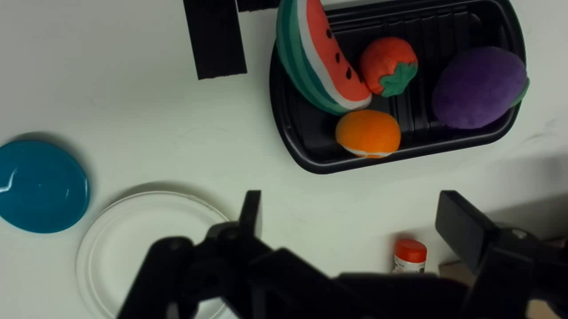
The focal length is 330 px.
### How far away does the spot at pixel (x=381, y=125) sit from the point where this was shot? In mm, please.
294 mm

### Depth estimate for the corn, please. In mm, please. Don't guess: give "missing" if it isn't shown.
missing

### Please give distance of the spot at pixel (x=99, y=45) from the plush watermelon slice seen at (x=314, y=58). In mm, please. Don't guess: give "missing" if it isn't shown.
214 mm

### Could you estimate how far the round white plate is from the camera? In mm, please. Don't guess: give "missing" if it isn't shown.
349 mm

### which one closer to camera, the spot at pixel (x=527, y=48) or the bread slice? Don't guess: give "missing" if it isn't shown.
missing

